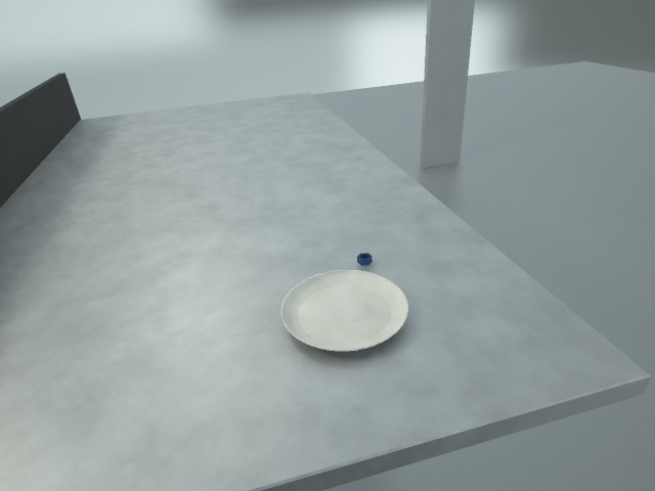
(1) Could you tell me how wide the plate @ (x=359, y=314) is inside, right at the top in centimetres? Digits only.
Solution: 16
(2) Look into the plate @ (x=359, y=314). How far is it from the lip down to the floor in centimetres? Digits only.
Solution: 1
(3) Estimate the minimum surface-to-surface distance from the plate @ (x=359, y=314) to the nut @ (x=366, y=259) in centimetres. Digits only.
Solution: 3
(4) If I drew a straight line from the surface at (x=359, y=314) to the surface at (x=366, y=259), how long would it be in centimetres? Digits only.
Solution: 12
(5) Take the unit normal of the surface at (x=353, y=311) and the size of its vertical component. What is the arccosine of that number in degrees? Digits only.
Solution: 0
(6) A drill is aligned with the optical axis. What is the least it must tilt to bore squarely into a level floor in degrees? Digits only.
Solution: 60
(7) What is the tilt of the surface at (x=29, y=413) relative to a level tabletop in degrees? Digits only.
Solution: 0
